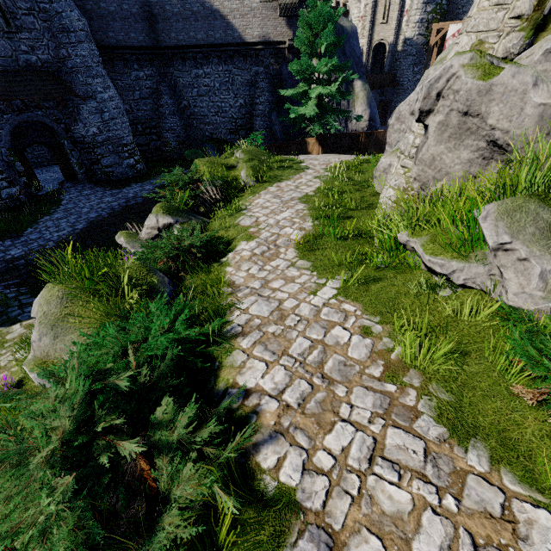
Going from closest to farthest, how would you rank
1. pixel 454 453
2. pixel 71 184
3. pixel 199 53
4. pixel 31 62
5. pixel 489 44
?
1. pixel 454 453
2. pixel 489 44
3. pixel 31 62
4. pixel 71 184
5. pixel 199 53

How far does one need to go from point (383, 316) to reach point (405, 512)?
2.56m

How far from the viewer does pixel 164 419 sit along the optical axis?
2.69 metres

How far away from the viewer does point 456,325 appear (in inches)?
152

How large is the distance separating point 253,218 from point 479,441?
6808mm

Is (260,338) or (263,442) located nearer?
(263,442)

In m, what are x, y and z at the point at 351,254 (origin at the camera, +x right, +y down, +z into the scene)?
(1.74, -0.48, 6.30)

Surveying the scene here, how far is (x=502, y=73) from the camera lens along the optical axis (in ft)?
13.7

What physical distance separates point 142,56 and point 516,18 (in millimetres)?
25393

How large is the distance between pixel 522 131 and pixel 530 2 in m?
2.69

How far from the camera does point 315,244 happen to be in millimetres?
6773

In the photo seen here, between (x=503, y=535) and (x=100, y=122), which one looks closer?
(x=503, y=535)

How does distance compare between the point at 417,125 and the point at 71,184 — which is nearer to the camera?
the point at 417,125

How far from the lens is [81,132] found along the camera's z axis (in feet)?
60.4

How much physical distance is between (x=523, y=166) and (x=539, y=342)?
105 inches

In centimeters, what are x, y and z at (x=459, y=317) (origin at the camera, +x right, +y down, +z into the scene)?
(263, 60, 395)

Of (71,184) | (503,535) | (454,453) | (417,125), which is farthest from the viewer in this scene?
(71,184)

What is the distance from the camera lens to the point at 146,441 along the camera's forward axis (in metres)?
2.57

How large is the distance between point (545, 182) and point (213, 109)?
25563mm

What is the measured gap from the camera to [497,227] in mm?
3512

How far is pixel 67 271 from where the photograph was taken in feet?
15.9

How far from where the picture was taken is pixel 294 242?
688 cm

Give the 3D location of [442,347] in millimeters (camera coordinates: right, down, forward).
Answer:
(2118, 909, 3484)
